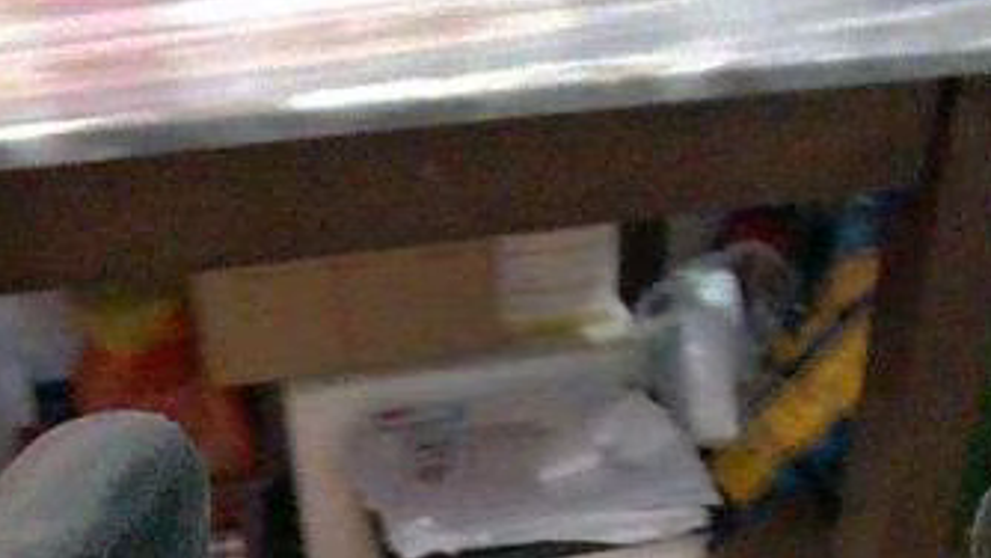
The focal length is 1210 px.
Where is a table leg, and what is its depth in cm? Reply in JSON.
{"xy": [947, 241], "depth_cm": 77.6}
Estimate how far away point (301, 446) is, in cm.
120.5
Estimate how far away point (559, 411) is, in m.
1.175
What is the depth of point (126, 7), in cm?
80.0
